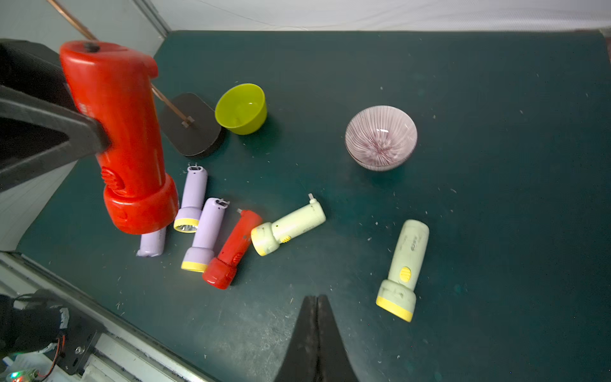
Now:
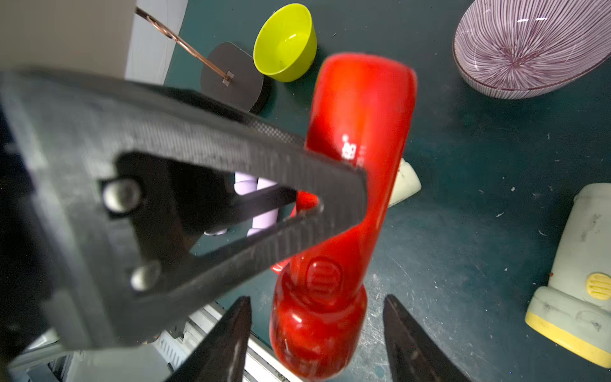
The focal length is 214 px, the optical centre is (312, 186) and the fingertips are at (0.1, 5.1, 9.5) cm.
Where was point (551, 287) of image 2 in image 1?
[387, 279]
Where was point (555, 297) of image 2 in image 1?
[387, 283]
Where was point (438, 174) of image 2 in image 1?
[337, 212]
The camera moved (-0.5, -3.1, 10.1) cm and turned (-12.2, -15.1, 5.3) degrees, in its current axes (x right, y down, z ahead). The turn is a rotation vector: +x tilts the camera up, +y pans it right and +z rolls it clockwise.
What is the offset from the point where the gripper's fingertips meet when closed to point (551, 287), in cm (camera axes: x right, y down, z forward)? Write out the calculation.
Match in image 1: (387, 279)
Lens distortion: small
Corrected for the turn = (387, 279) rotated by (12.2, 15.1, -5.3) degrees = (458, 227)
Disparity in x = 458 - 551 = -93 px
Pixels from centre = 458 - 312 = 146 px
Depth = (focal length * move right - pixels from centre * move ahead) / disparity = (214 * (-0.5) - 146 * 10.1) / (-93) = (-107 - 1474.6) / (-93) = -1581.6 / (-93) = 17.0 cm
Right of the camera ≈ 19.0 cm
Down from the camera ≈ 7.6 cm
From the fingertips = (right, down, depth) - fingertips = (19.0, 7.6, 17.0) - (0.1, 5.1, 9.5) = (18.9, 2.5, 7.5) cm
Would closing now pinch that exact spot? no
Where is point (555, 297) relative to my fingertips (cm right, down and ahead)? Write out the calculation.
Match in image 1: (387, 283)
Lens distortion: small
Corrected for the turn = (387, 283) rotated by (12.2, 15.1, -5.3) degrees = (458, 231)
Disparity in x = 458 - 555 = -97 px
Pixels from centre = 458 - 312 = 146 px
Depth = (focal length * move right - pixels from centre * move ahead) / disparity = (214 * (-0.5) - 146 * 10.1) / (-97) = (-107 - 1474.6) / (-97) = -1581.6 / (-97) = 16.3 cm
Right of the camera ≈ 18.5 cm
Down from the camera ≈ 8.0 cm
From the fingertips = (right, down, depth) - fingertips = (18.5, 8.0, 16.3) - (0.1, 5.1, 9.5) = (18.4, 2.9, 6.8) cm
Would closing now pinch that exact spot? no
